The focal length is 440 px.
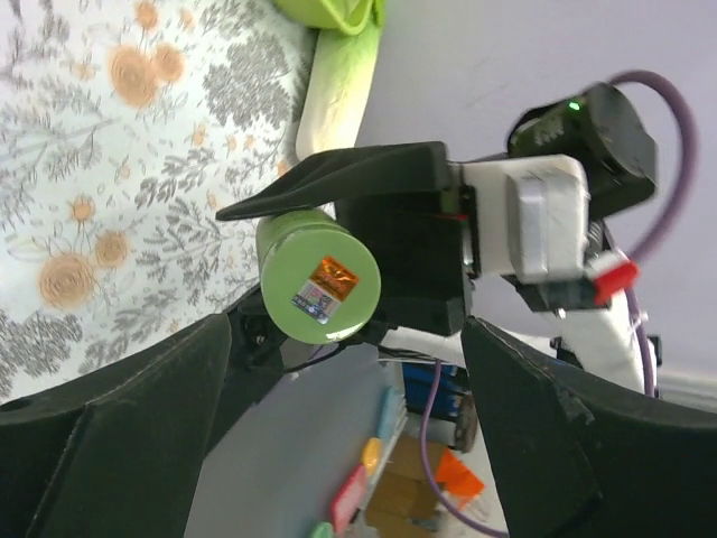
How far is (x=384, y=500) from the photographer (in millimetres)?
2057

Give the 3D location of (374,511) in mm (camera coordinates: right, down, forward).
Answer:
(118, 1119, 2048)

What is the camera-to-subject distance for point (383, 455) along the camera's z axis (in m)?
0.93

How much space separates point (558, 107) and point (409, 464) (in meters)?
2.29

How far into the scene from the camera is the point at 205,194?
436 mm

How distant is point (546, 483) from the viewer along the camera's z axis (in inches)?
3.43

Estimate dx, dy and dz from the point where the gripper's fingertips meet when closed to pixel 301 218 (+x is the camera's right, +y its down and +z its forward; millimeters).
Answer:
(-21, -44, 58)

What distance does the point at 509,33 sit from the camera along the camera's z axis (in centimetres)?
58.3

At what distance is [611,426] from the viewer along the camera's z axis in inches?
2.58

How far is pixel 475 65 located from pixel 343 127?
0.23 meters

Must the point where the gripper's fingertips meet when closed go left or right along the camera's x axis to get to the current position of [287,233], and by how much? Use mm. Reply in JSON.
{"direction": "left", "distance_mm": 25}

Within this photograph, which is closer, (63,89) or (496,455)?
(496,455)

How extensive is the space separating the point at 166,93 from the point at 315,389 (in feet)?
1.48

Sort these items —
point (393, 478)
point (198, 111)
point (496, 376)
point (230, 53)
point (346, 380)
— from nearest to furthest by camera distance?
point (496, 376), point (198, 111), point (230, 53), point (346, 380), point (393, 478)

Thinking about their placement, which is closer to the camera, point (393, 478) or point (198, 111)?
point (198, 111)

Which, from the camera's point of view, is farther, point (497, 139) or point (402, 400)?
point (402, 400)

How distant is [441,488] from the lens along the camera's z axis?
214.5 cm

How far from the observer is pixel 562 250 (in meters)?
0.17

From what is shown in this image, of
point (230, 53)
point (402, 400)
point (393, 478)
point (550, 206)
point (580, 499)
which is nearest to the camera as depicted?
point (580, 499)

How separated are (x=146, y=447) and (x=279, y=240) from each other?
0.347ft

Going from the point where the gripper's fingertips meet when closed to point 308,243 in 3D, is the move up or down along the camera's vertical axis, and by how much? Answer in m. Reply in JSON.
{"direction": "up", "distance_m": 0.030}

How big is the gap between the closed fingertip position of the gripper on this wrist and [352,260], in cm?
4.0

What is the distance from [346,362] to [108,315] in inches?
18.12

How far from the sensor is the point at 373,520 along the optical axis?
2.06 meters

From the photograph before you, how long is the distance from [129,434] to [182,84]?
0.39m

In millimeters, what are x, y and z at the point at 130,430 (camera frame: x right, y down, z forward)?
(-42, 30, 84)

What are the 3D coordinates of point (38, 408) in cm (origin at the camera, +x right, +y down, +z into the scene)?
(-5.1, 2.2, 7.1)
